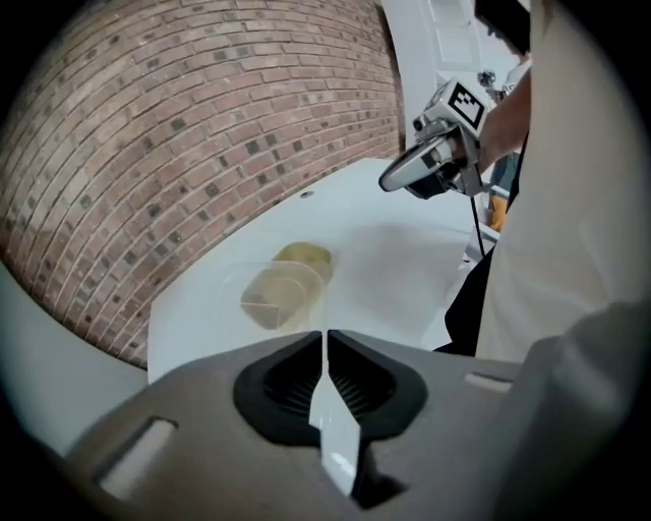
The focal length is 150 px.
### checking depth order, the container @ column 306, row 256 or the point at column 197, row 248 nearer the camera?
container @ column 306, row 256

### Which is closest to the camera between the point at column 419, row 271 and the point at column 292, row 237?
point at column 419, row 271

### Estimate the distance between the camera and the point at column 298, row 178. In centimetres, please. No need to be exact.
61

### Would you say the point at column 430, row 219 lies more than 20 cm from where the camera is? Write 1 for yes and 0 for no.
1

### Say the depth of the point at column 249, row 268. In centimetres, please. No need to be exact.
36

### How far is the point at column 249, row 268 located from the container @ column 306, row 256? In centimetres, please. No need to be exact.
17

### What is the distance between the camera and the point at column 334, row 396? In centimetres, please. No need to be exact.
16

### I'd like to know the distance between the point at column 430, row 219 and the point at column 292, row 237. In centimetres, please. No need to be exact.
36

